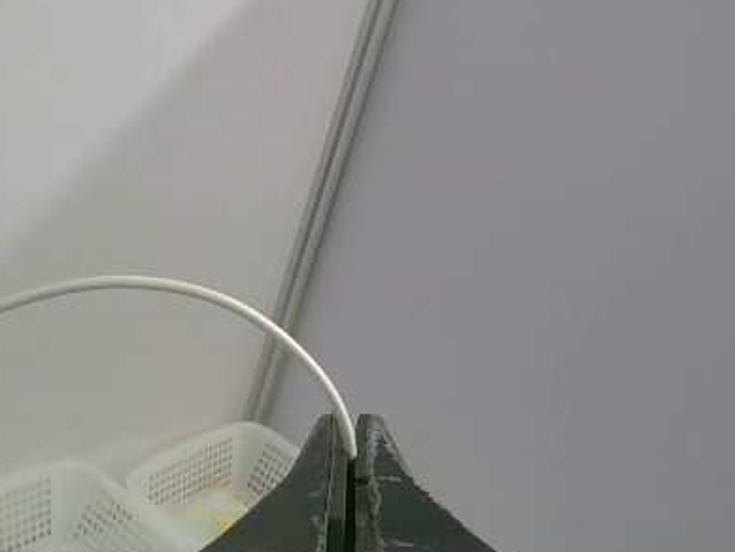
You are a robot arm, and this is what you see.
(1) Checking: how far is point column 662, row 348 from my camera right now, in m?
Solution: 0.782
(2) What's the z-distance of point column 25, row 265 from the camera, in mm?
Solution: 735
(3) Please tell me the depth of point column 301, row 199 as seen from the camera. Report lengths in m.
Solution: 1.014
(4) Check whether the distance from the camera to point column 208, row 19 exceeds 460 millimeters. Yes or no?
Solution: yes
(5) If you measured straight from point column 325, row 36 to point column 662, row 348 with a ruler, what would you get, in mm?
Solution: 531
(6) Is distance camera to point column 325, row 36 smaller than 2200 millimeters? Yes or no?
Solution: yes
